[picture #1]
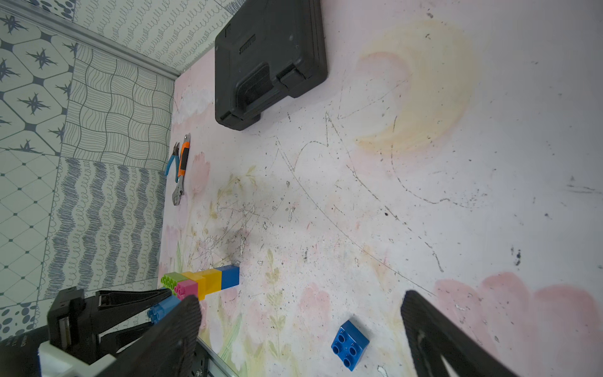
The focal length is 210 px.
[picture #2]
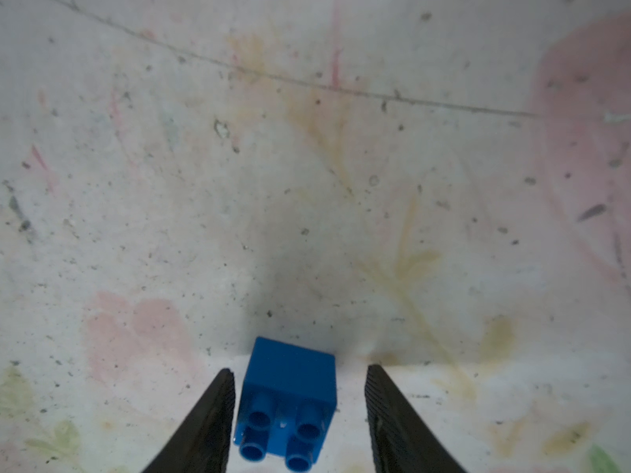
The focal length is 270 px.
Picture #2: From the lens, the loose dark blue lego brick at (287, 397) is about 87mm away.
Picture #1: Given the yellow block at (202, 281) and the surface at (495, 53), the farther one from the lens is the yellow block at (202, 281).
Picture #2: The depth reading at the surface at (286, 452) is 92mm.
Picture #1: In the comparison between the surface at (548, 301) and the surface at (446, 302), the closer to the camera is the surface at (548, 301).
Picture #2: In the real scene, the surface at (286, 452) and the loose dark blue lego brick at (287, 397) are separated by 21mm, point to point.
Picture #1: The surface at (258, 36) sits 338mm from the camera.
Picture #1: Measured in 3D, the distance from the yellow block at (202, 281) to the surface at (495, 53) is 461mm.
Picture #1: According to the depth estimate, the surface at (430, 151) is 226mm from the camera.
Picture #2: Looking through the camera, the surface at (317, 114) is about 75mm away.
